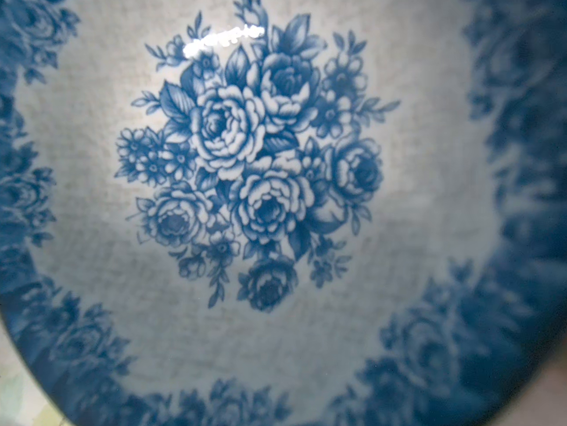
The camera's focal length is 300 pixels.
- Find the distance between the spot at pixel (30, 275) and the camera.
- 0.069 m.
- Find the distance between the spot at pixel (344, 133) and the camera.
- 0.093 m.
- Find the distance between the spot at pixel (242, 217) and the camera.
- 0.099 m.
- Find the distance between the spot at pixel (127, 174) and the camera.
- 0.095 m.
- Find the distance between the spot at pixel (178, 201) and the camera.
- 0.100 m.
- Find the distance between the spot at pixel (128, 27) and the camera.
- 0.084 m.
